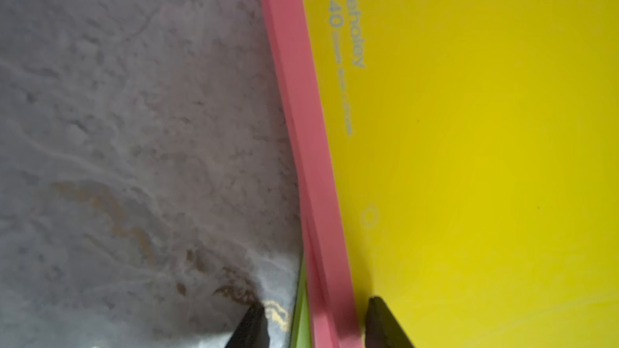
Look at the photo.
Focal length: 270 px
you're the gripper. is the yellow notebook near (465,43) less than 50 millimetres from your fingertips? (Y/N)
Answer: N
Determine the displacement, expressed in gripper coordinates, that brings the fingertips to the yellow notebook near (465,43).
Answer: right: 51 millimetres; up: 80 millimetres; forward: 37 millimetres
